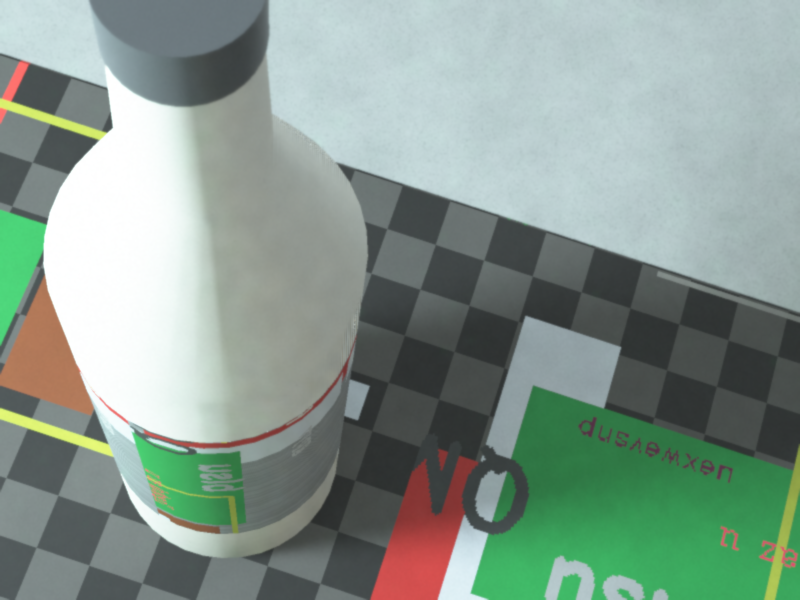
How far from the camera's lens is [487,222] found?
1.855ft

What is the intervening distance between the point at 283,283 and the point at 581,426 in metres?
0.240

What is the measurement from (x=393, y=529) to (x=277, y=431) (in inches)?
6.00

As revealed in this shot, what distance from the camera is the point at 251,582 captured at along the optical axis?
20.11 inches

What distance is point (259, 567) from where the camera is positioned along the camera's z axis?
513 mm

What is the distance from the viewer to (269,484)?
42.8 centimetres

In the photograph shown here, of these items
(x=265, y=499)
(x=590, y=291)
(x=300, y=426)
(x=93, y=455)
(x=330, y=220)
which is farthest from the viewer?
(x=590, y=291)

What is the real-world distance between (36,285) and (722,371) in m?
0.253

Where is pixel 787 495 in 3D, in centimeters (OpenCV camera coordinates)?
(13.9, 7.0, 53.7)

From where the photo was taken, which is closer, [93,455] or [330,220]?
[330,220]

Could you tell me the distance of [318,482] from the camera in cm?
47.5

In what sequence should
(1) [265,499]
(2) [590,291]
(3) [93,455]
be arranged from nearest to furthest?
(1) [265,499] < (3) [93,455] < (2) [590,291]

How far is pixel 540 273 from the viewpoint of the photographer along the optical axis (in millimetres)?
560

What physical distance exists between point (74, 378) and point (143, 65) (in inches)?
11.94

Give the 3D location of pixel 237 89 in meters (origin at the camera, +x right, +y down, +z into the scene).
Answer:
(-0.028, -0.036, 0.258)

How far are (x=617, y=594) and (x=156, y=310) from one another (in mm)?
257

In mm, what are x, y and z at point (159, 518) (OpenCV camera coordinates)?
(-78, 71, 482)

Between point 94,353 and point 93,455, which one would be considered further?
point 93,455

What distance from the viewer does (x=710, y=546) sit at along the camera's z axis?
0.528 meters

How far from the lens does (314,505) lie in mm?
503

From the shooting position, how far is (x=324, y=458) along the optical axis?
0.453 m

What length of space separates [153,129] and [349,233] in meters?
0.085
